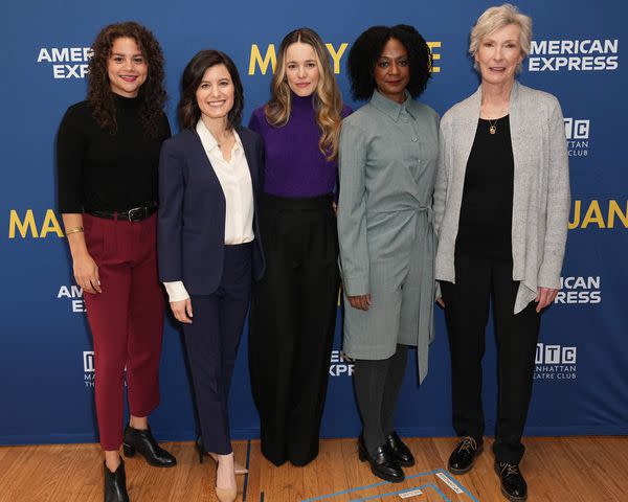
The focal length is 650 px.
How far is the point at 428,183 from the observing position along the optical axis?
2.36 m

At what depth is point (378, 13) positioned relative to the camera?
2.63 metres

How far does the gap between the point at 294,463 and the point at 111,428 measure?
0.78m

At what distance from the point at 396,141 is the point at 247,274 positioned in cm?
72

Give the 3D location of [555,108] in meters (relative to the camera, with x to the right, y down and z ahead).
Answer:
(0.85, -0.50, 2.29)

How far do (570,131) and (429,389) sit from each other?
1.30m

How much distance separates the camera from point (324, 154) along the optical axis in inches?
91.7

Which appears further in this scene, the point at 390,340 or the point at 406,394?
the point at 406,394

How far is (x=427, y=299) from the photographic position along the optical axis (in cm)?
246

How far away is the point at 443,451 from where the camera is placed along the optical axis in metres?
2.85

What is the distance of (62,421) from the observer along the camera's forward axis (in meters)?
2.95

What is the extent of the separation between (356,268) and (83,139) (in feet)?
3.38

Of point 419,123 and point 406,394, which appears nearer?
point 419,123

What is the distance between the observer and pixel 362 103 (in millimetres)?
2703

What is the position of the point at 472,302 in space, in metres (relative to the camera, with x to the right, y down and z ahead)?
(0.61, 0.20, 2.48)

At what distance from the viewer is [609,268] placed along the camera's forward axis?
9.38 feet

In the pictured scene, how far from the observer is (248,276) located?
238cm

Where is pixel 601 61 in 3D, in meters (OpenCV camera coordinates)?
(1.19, -0.79, 2.69)

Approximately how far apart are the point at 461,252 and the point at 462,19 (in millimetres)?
982

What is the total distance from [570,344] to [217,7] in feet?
6.94

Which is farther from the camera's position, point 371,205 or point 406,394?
point 406,394
